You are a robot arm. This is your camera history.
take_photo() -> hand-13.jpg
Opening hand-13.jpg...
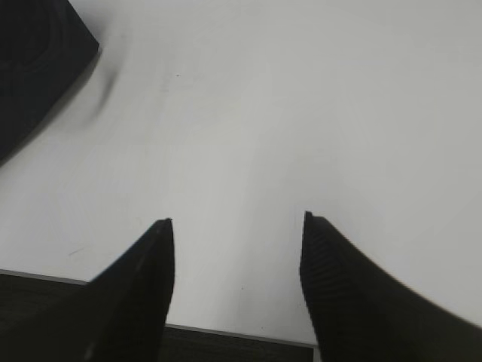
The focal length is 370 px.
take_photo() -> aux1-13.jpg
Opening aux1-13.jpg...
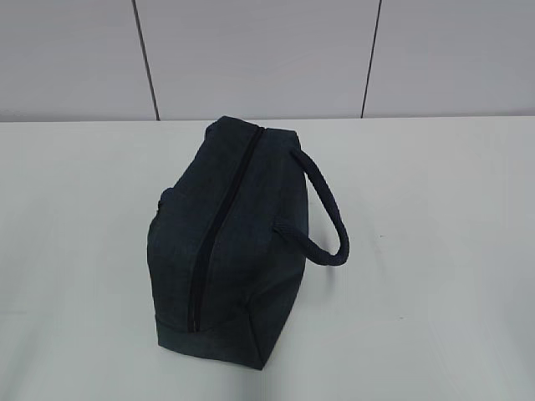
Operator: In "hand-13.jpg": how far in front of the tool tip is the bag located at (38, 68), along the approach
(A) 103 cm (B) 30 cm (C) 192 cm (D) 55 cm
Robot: B
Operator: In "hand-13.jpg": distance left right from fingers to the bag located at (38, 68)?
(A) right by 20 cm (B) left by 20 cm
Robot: B
